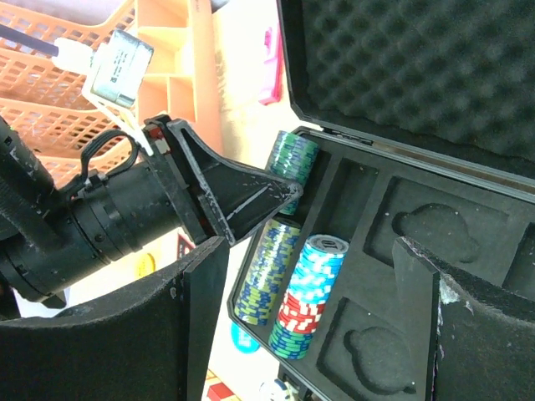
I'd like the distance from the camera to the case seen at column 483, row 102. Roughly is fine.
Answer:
24 cm
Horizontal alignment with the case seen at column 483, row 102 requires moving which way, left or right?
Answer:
right
